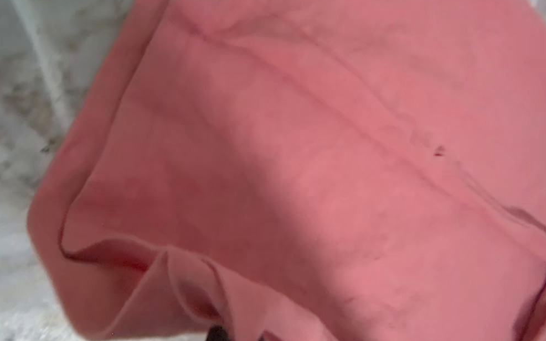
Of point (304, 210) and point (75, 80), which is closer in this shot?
point (75, 80)

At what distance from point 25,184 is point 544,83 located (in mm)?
343

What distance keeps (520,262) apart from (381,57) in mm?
213

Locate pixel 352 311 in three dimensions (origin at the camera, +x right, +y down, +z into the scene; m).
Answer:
(0.045, 0.076, 0.233)

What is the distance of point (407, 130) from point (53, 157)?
0.188 meters

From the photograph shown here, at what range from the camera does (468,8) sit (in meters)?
0.239

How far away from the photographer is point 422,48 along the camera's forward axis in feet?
0.739

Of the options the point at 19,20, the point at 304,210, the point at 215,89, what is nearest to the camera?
the point at 19,20

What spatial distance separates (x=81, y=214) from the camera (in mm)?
146

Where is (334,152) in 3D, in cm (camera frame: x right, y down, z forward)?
(3.2, -1.0, 20.6)

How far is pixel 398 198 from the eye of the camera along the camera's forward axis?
0.237 meters

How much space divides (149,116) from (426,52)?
16.8 cm

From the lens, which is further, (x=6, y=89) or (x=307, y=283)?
(x=307, y=283)

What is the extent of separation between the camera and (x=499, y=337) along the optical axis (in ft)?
1.048

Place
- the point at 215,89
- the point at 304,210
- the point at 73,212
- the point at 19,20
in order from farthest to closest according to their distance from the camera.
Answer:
1. the point at 304,210
2. the point at 215,89
3. the point at 73,212
4. the point at 19,20

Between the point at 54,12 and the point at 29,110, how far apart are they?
3.5 cm

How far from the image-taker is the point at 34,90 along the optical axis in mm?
129

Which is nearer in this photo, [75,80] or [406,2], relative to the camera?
[75,80]

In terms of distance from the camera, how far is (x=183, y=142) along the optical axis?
16.1 centimetres

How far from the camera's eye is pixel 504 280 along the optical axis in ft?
1.020

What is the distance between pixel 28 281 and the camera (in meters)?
0.141

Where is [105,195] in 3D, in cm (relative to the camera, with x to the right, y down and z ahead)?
(-6.9, 0.9, 14.9)

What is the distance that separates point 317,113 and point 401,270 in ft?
0.384
